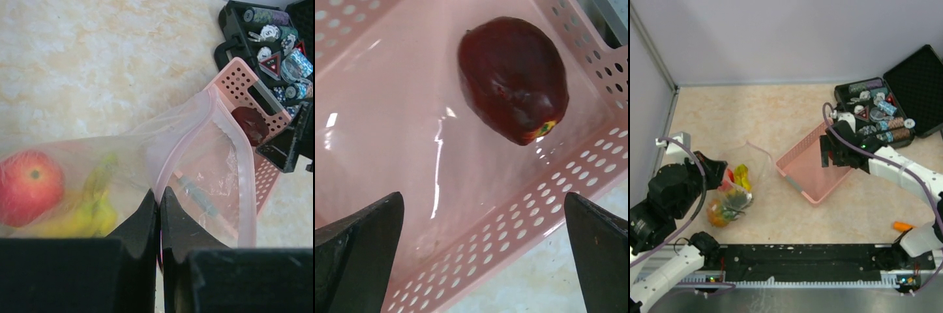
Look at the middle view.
The remaining forward travel before the fingers are even with the maroon fruit located at (513, 78) is 6.8 centimeters.
To grasp the maroon fruit located at (513, 78), the jaws have to slide right.
